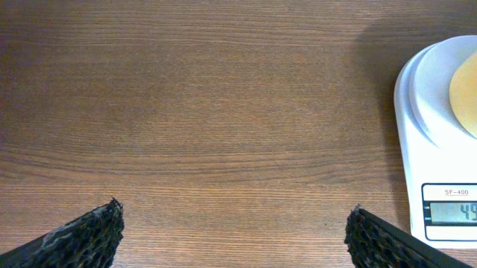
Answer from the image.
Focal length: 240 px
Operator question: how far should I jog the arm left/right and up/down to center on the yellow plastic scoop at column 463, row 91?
20.1 cm right; 1.2 cm up.
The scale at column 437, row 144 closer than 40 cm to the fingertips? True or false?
True.
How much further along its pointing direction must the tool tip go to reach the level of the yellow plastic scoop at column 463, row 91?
13.9 cm.
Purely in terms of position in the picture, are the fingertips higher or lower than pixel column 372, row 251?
Higher.
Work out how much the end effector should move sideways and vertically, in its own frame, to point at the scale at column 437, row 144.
20.1 cm right; 4.3 cm down.
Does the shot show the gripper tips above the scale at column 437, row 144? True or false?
False.
